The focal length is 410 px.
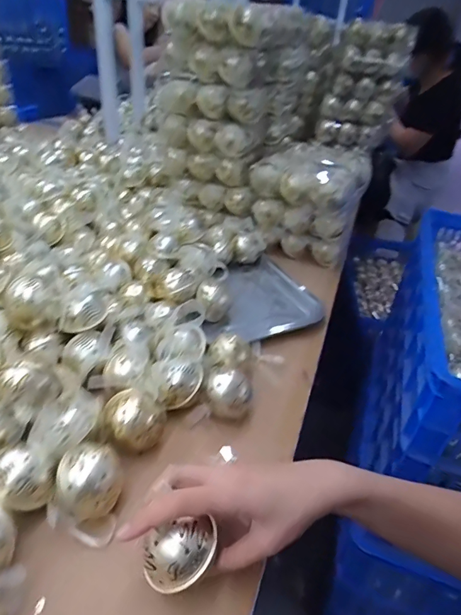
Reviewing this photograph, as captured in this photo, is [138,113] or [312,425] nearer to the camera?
[312,425]

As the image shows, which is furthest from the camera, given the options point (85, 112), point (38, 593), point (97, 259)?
point (85, 112)

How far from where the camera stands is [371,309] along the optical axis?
4.989 feet

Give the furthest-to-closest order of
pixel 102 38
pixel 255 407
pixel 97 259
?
pixel 102 38 > pixel 97 259 > pixel 255 407

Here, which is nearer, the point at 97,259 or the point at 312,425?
the point at 97,259

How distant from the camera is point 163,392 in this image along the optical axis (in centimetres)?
43.5

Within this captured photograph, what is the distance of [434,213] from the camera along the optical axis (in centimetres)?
101.0

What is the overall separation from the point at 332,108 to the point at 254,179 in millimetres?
575

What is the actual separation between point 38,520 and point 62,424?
0.077 m

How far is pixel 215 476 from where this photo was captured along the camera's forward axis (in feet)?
1.017

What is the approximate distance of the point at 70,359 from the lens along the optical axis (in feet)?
1.488

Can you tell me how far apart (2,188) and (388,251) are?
1.875 metres

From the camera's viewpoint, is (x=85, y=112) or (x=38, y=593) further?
(x=85, y=112)

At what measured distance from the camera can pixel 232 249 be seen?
73.6cm

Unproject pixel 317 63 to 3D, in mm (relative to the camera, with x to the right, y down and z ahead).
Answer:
(251, -705, 1187)

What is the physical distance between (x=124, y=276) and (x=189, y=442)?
26.7 cm

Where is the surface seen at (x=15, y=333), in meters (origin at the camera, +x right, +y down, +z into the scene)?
(-0.244, 0.029, 0.466)

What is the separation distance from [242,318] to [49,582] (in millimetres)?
400

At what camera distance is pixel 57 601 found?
1.009 ft

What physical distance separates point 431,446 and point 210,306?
14.11 inches

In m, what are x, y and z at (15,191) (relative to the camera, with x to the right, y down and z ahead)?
(-0.362, -0.194, 0.690)

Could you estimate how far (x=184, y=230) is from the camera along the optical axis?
2.221ft

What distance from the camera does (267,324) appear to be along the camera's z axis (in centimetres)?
62.4
